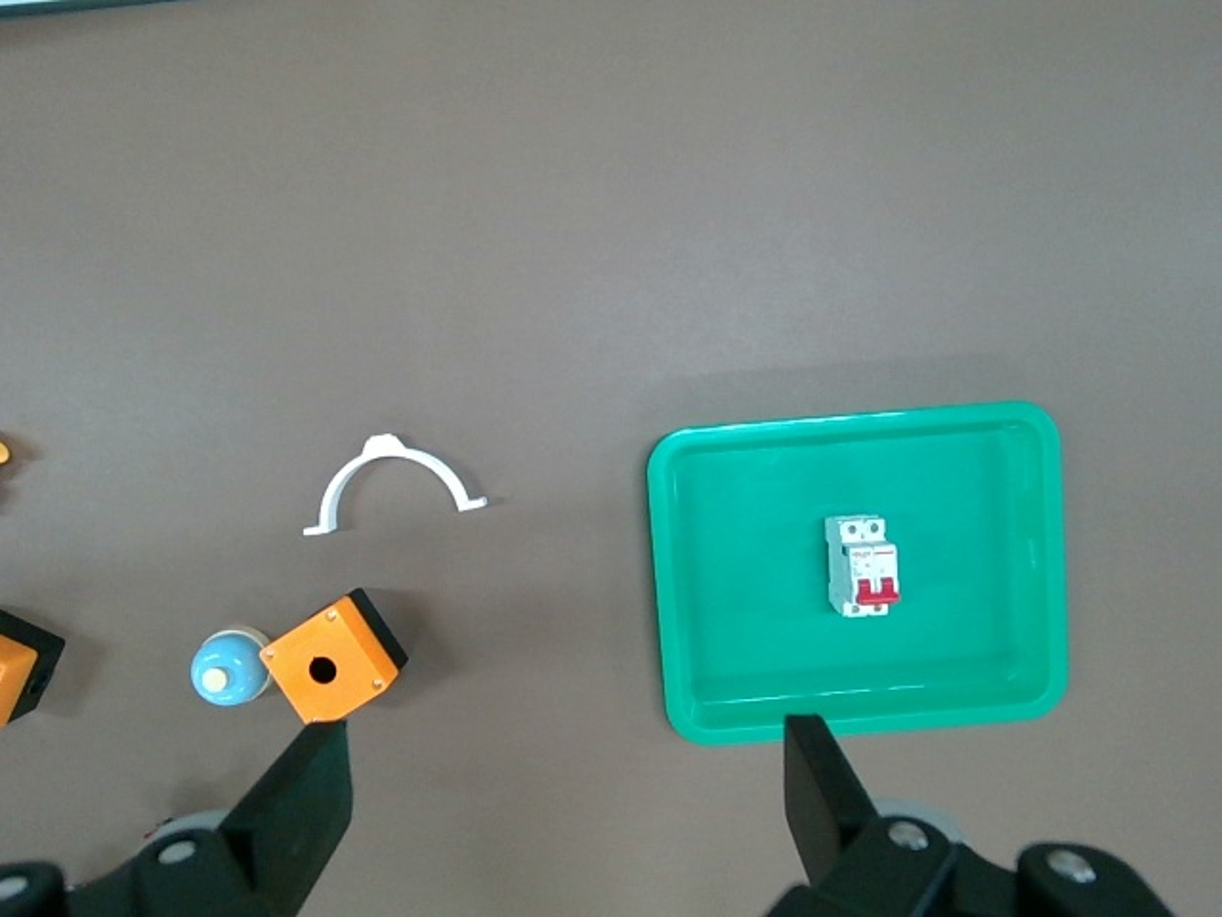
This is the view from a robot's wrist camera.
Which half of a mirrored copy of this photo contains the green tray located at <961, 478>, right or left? left
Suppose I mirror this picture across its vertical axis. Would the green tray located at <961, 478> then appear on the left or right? left
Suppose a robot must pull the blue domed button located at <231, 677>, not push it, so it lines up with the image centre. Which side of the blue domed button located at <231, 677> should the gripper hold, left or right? right
